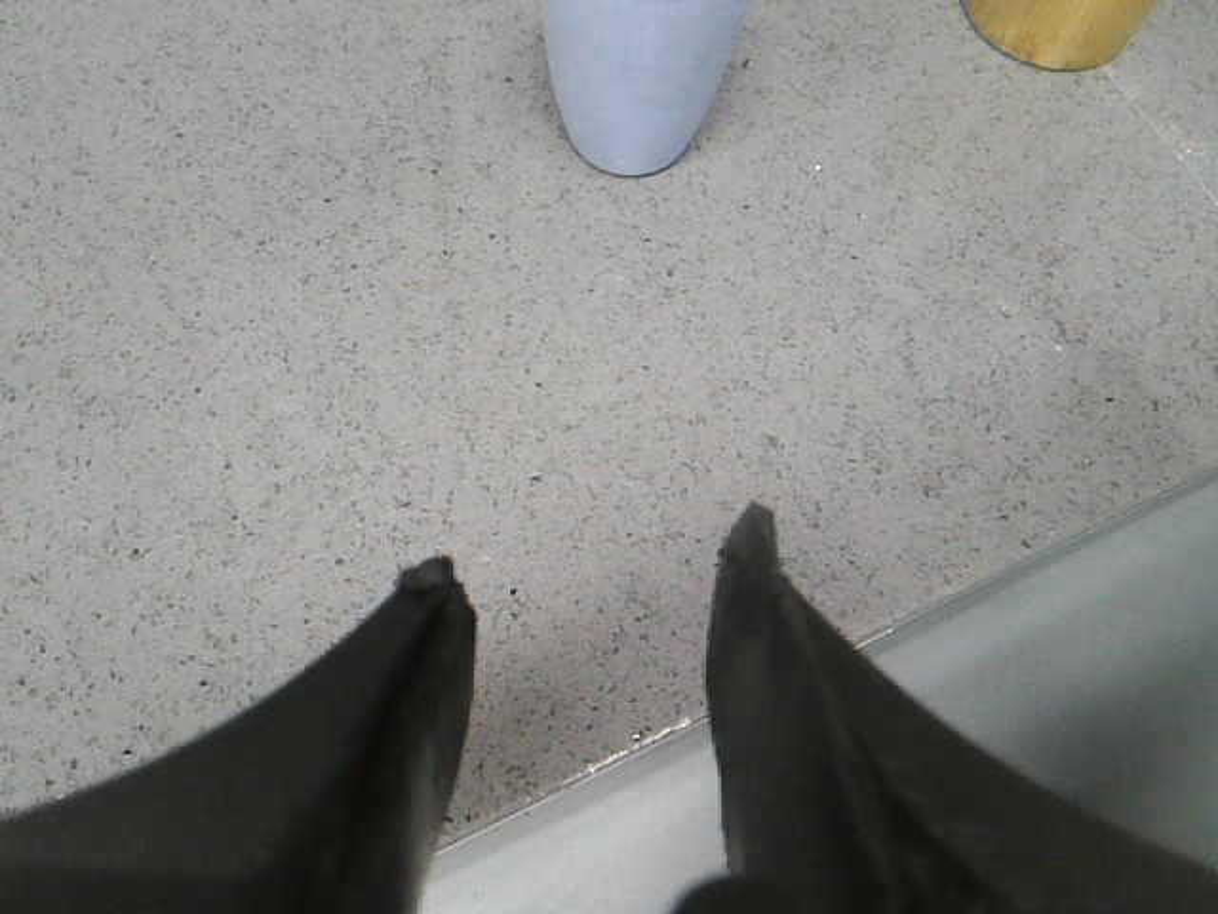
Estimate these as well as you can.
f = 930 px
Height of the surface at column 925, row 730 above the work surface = 23.4 centimetres
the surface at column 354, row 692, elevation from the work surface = 23.0 centimetres
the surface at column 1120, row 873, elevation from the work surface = 25.0 centimetres
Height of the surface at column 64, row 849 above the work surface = 25.1 centimetres
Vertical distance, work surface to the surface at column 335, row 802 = 24.1 centimetres
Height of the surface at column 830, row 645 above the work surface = 22.2 centimetres
